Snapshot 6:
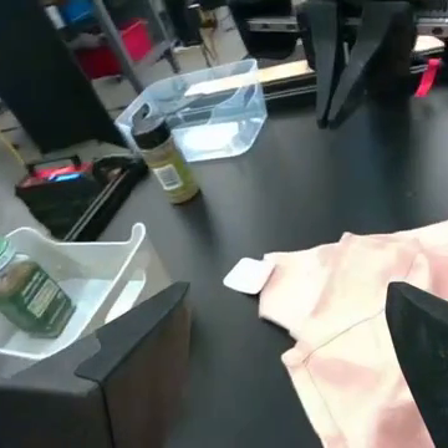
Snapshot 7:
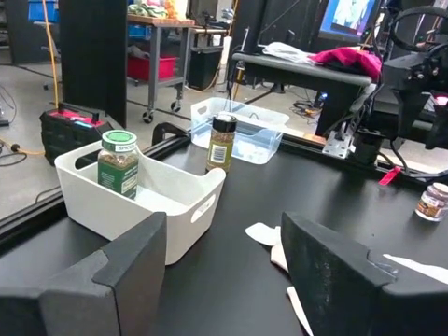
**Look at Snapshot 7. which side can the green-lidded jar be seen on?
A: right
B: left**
B

